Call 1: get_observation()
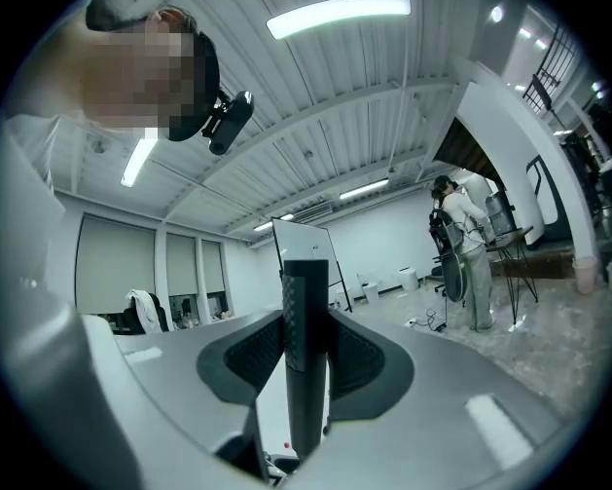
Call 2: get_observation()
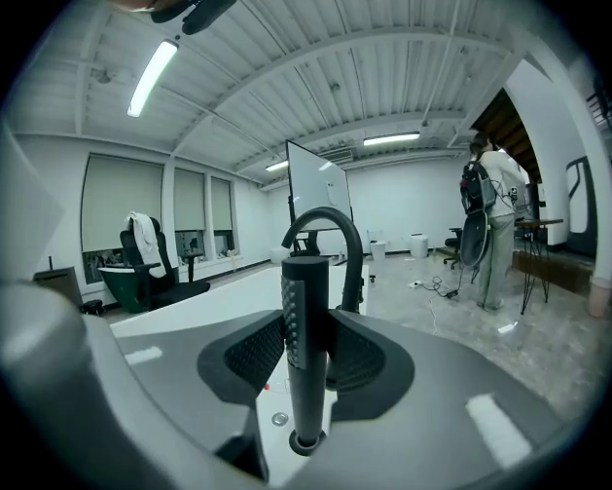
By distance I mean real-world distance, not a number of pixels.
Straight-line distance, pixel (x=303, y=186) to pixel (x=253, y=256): 12 feet.
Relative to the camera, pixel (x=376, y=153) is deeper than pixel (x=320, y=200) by 6 feet.
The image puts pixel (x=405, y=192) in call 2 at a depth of 11 feet.
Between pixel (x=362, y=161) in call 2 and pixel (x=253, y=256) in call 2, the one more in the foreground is pixel (x=362, y=161) in call 2.
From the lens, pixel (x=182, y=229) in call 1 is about 10 feet away.
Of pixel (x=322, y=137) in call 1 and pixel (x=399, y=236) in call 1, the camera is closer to pixel (x=322, y=137) in call 1.
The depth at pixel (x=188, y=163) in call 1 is 5 feet.
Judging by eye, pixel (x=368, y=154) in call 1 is 8 feet from the camera.
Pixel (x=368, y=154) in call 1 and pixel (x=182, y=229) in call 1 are 15 feet apart.
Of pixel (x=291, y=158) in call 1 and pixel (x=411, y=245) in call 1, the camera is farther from pixel (x=411, y=245) in call 1.
